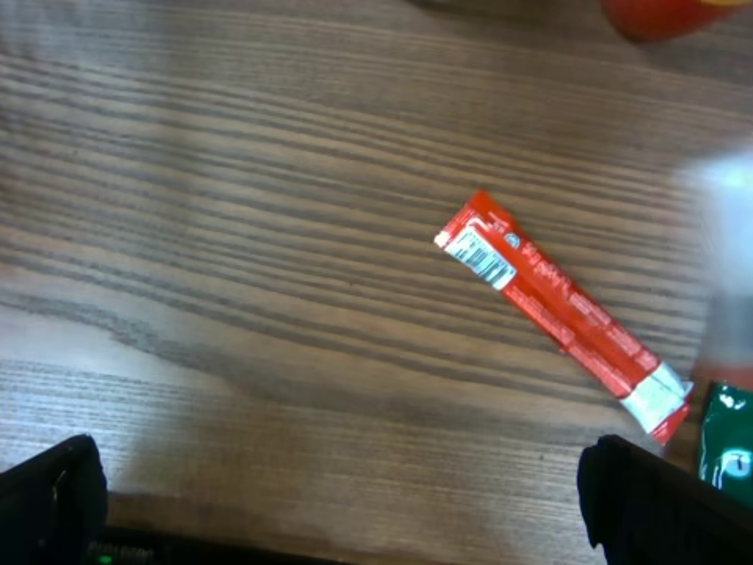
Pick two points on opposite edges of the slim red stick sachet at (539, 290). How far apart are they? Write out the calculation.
Actual size ~ 15.0 cm
Opposite edges: (456, 214), (682, 421)
Apparent size = sqrt((682 - 456)**2 + (421 - 214)**2) = 306 px
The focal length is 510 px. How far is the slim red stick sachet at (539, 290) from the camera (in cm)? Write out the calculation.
Depth = focal length * actual size / apparent size = 510 * 15.0 / 306 = 25.0 cm
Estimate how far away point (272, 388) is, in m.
0.26
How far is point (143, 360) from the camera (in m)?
0.26
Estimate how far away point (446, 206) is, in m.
0.25
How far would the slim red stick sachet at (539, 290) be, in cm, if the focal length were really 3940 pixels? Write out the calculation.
Depth = focal length * actual size / apparent size = 3940 * 15.0 / 306 = 193.1 cm
